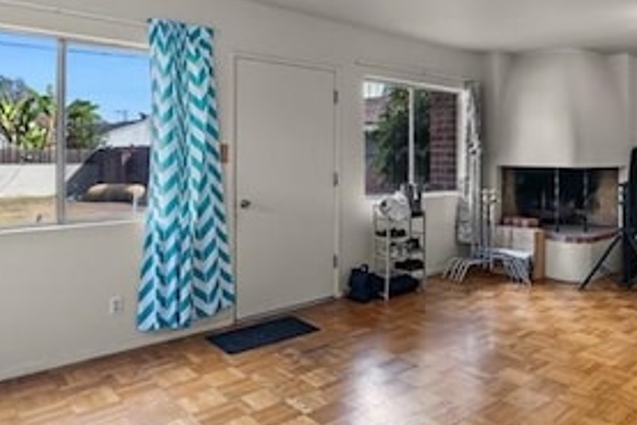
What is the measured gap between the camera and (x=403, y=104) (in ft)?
17.6

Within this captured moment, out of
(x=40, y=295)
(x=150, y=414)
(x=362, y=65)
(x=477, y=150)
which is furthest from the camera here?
(x=477, y=150)

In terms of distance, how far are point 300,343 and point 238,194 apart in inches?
46.4

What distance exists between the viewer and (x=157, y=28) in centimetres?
369

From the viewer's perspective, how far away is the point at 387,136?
5285mm

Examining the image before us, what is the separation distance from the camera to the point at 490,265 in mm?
5657

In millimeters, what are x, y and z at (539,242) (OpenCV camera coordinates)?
(2353, 300, 5281)

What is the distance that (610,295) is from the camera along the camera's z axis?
4.55 meters

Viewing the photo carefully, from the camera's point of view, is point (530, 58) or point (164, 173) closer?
point (164, 173)

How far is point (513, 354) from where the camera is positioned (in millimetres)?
3367

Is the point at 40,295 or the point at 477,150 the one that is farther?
the point at 477,150

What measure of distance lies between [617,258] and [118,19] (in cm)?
502

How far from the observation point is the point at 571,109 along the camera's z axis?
507cm

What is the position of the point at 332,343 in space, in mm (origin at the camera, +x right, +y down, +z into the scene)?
(169, 847, 3833)

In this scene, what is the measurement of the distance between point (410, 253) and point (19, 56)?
11.2 feet

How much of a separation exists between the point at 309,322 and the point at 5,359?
5.85 feet

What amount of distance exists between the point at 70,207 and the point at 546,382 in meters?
3.04

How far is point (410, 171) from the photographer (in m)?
5.52

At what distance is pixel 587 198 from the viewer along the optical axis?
5.53 metres

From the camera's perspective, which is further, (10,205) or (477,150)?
(477,150)

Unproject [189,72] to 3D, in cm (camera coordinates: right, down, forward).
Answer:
(-80, -99, 383)

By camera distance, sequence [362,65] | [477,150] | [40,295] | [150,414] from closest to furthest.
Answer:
1. [150,414]
2. [40,295]
3. [362,65]
4. [477,150]

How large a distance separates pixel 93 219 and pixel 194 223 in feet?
1.91
